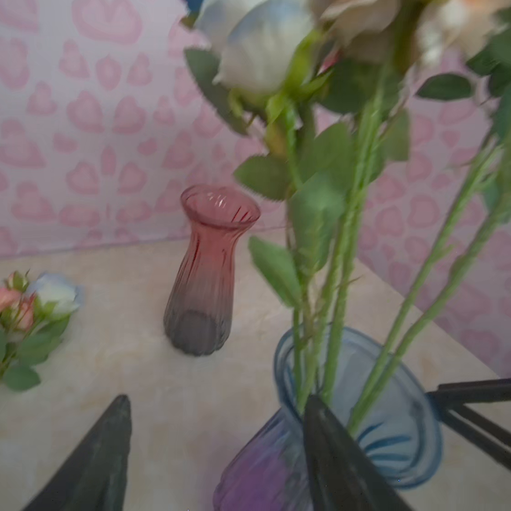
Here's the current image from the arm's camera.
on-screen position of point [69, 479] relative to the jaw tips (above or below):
below
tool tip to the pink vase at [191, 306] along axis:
26.4 cm
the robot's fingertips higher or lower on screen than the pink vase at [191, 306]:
lower
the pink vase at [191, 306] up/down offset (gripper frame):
down 17.2 cm
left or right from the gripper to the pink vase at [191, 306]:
left
